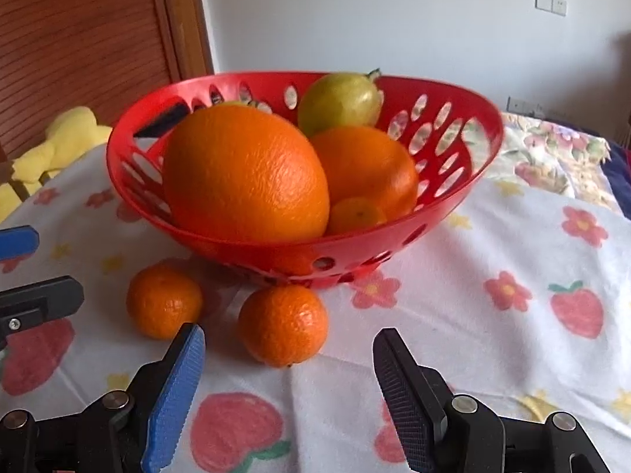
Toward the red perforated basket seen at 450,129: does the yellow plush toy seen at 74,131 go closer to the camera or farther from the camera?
closer
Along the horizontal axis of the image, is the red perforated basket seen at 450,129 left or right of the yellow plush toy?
right
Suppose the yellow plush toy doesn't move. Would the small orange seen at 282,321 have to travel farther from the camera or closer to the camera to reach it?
farther
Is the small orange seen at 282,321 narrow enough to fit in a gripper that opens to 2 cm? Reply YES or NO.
NO
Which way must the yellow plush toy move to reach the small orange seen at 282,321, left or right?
right
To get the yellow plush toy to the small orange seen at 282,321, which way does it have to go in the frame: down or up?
down
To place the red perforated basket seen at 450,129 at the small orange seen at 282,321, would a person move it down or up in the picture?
down
